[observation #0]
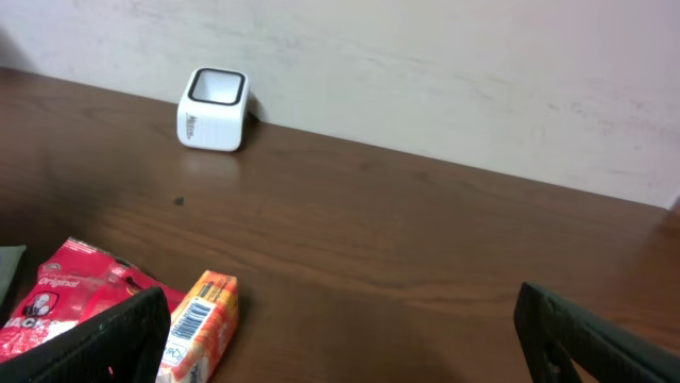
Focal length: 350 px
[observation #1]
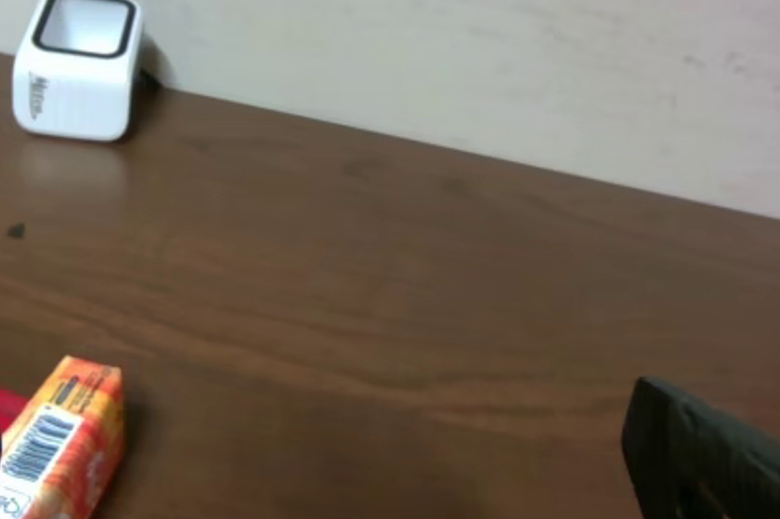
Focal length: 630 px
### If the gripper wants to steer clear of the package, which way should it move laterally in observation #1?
right

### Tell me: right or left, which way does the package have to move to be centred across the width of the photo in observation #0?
right

